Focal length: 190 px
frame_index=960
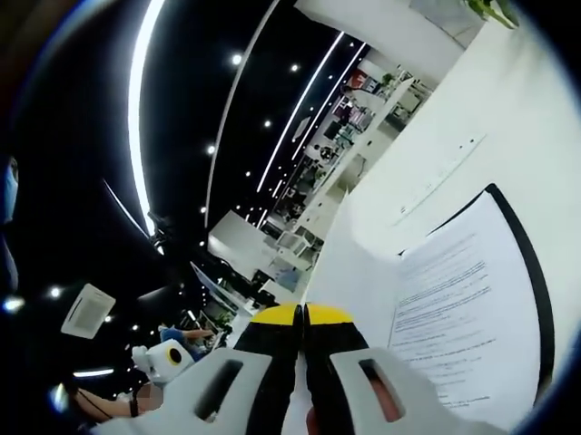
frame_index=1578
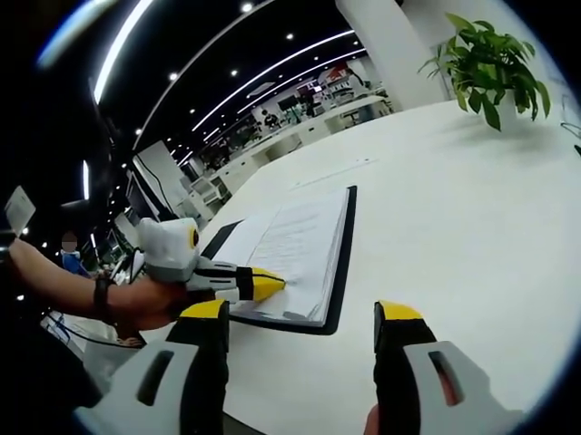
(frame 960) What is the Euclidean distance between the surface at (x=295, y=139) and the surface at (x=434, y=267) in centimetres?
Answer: 618.9 cm
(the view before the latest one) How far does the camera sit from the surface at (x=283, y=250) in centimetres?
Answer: 363.3 cm
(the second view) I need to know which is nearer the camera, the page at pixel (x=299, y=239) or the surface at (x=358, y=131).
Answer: the page at pixel (x=299, y=239)
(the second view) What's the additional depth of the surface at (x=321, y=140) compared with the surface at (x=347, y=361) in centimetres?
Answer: 85.9 cm
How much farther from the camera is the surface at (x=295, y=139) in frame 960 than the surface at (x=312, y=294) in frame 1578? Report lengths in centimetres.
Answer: 553.7 cm
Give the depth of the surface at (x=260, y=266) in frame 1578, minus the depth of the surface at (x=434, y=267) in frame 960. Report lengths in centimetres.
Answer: 13.9 cm
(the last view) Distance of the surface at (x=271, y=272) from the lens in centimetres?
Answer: 30.8 cm
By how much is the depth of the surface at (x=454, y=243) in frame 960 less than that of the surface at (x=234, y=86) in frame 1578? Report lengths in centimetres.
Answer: 389.0 cm
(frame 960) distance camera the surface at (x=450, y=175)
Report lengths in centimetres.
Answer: 27.0 cm
